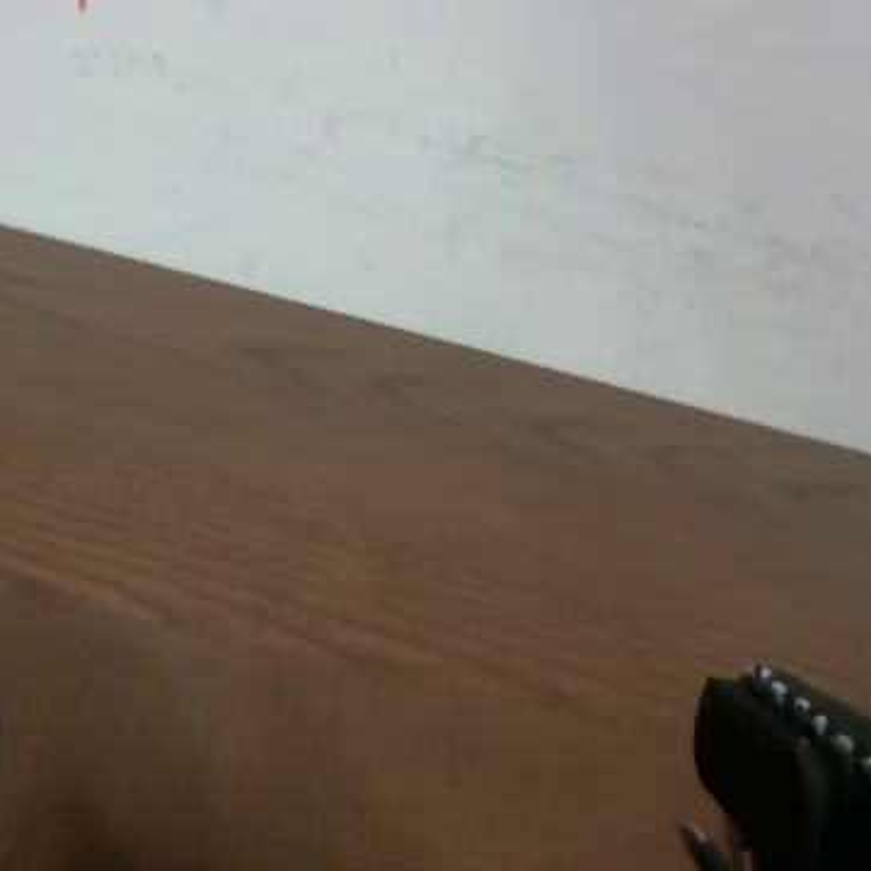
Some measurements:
Query: How far should the end effector advance along its axis to be level with the wooden side board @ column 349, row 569, in inches?
Result: 9.2 inches
